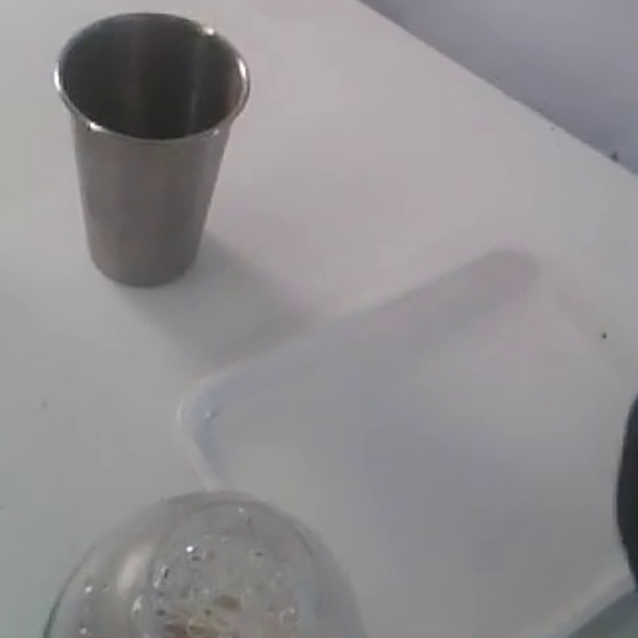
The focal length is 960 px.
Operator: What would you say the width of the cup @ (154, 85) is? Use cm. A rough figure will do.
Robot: Approximately 7 cm.
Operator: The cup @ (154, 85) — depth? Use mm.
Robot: Approximately 481 mm.
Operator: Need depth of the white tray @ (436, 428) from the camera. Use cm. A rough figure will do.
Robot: Approximately 48 cm.
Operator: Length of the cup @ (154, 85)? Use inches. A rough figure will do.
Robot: Approximately 5 in.
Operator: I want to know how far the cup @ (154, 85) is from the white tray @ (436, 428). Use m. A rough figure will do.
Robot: Approximately 0.22 m.
